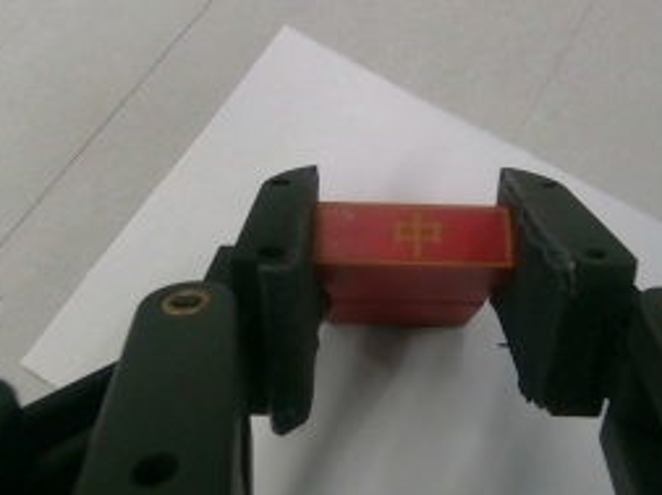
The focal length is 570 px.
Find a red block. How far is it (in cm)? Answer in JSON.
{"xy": [412, 260], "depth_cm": 8.3}
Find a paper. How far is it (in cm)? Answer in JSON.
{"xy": [433, 488], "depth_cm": 11.8}
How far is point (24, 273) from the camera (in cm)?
13.1
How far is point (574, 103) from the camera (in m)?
0.149
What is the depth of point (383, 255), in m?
0.083
